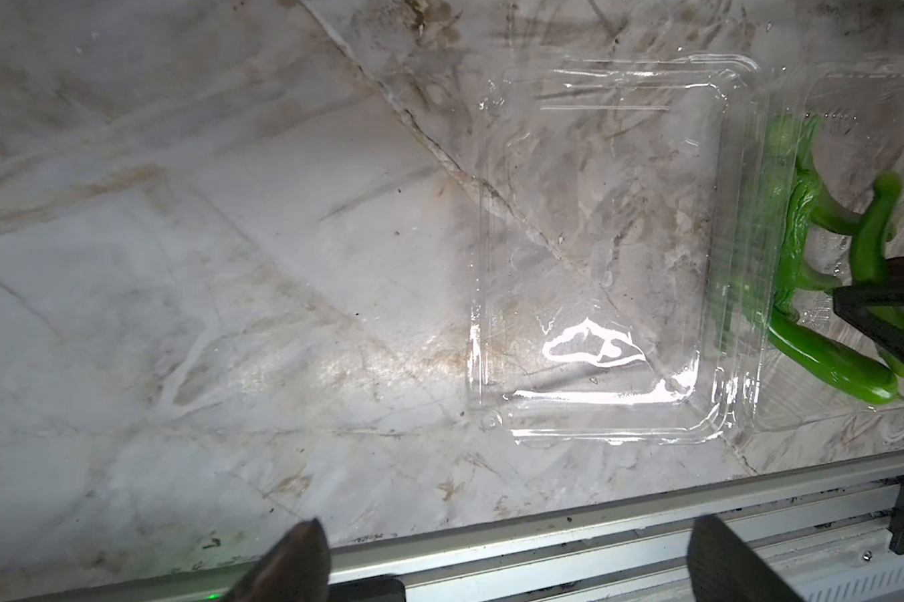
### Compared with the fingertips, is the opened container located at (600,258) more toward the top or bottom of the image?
Top

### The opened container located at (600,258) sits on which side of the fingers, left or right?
Right

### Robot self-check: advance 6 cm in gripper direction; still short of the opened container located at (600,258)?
Yes

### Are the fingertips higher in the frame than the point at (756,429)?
No

